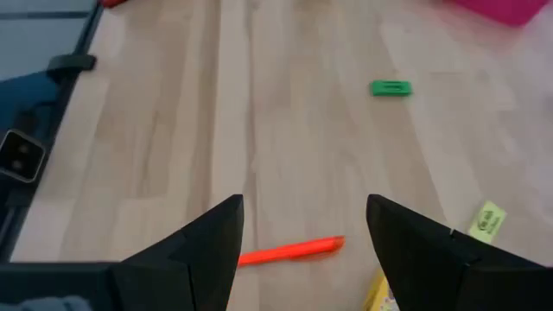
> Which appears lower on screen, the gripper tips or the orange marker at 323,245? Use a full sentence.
The orange marker at 323,245 is lower in the picture.
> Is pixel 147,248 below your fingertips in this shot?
Yes.
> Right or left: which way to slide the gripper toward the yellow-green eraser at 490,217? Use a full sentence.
To center on the yellow-green eraser at 490,217, the arm must translate right.
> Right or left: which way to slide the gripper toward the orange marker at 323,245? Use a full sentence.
To center on the orange marker at 323,245, the arm must translate right.
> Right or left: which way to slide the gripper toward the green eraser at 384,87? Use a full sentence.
To center on the green eraser at 384,87, the arm must translate right.
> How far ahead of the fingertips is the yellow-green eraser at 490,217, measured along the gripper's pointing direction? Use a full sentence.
Depth-wise, along the approach, the yellow-green eraser at 490,217 lies in front of the fingers by 13.6cm.
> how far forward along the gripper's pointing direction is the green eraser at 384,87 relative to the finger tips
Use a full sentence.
The forward offset of the green eraser at 384,87 from the gripper's fingertips along the approach axis is 25.9cm.
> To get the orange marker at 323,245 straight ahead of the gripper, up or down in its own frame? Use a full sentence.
For pointing at the orange marker at 323,245, the required vertical shift in the end effector's frame is down.
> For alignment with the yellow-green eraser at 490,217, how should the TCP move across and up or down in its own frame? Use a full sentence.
Aligning the claw with the yellow-green eraser at 490,217 in the tool frame takes 19.6cm to the right and 9.4cm down.
